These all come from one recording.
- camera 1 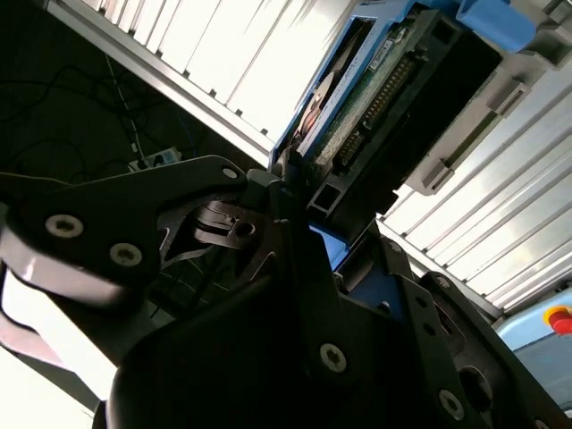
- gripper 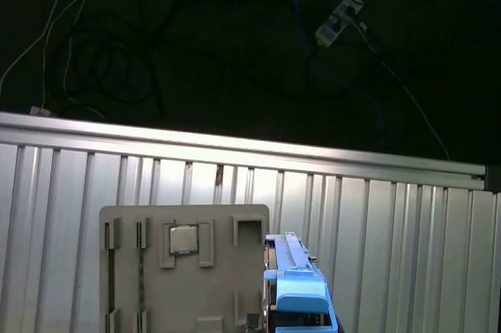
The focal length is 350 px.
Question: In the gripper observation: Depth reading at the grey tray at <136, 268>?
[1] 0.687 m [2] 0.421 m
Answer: [2] 0.421 m

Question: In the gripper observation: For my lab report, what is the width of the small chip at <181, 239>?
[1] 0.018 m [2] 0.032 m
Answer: [2] 0.032 m

